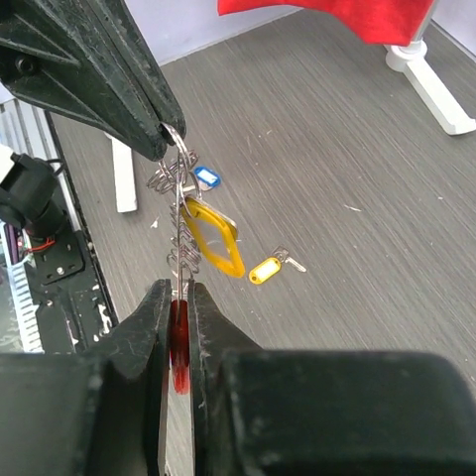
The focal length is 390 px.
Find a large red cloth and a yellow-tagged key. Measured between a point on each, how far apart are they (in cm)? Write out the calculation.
Large red cloth: at (385, 22), depth ≈ 50.0 cm
Yellow-tagged key: at (268, 268), depth ≈ 53.8 cm
Difference in the image plane ≈ 35.3 cm
Depth difference = 53.8 − 50.0 = 3.8 cm
Distance = √(difference in the image plane² + depth difference²) = √(35.3² + 3.8²) = 35.5 cm
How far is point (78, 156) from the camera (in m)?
0.679
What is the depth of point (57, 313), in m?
0.555
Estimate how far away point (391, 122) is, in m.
0.619
